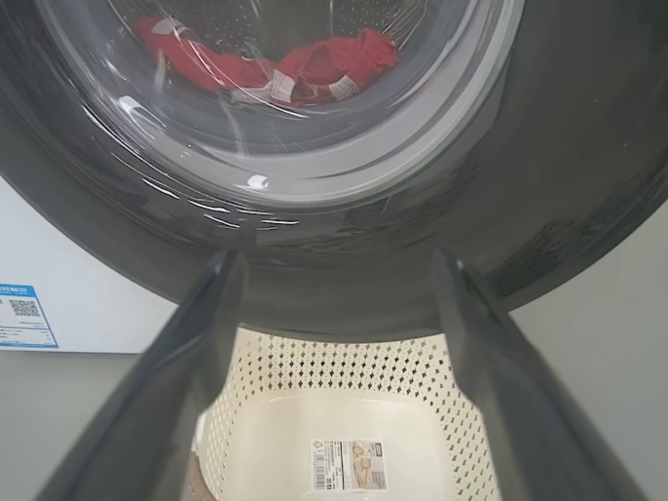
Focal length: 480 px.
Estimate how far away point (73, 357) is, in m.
0.60
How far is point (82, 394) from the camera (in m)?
0.56
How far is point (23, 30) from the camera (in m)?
0.33
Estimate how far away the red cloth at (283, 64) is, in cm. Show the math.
True span ≈ 20.3 cm
Endpoints: (165, 58), (385, 70)
Apparent span = √((385 - 165)² + (70 - 58)²) = 220 px
Distance from the camera = focal length · true span / apparent span = 480 · 20.3 / 220 = 44.3 cm
